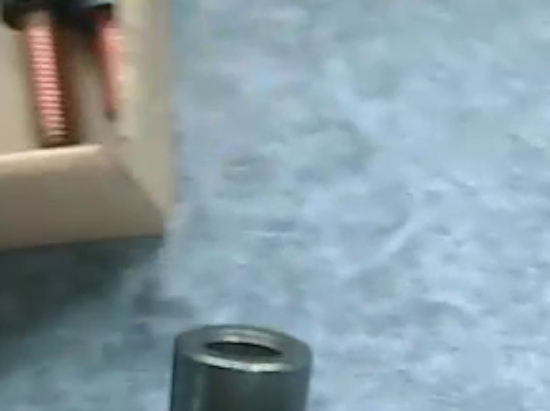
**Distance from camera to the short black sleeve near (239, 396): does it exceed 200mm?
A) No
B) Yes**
A)

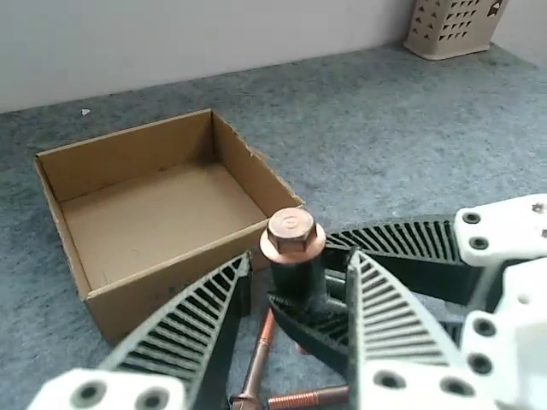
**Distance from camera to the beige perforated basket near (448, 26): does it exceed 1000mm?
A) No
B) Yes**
A)

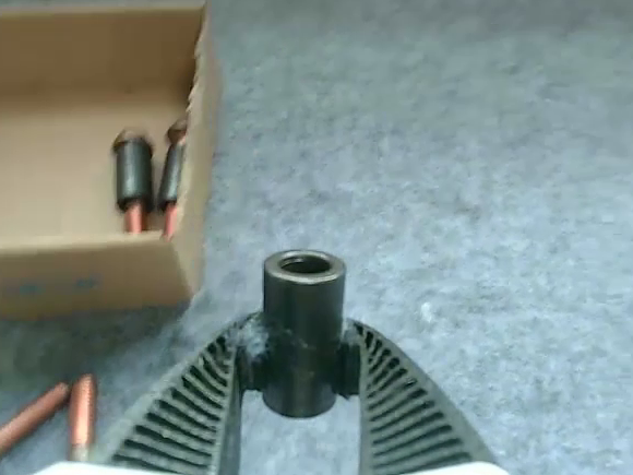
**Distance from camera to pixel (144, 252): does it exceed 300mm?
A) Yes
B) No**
B)

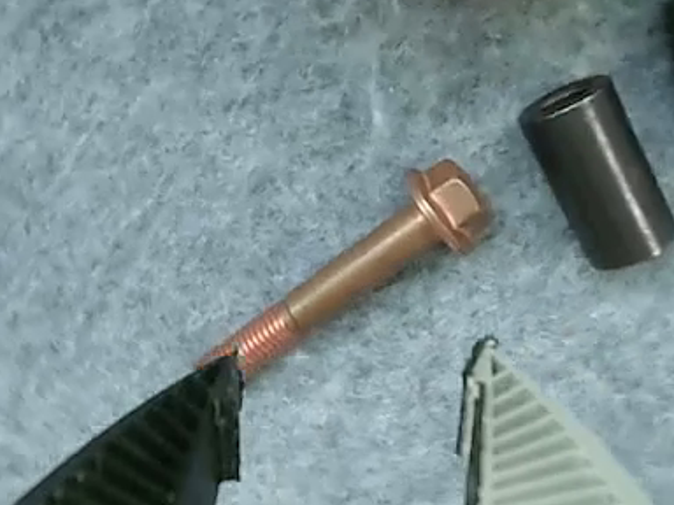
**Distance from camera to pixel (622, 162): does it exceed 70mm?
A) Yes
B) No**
A)

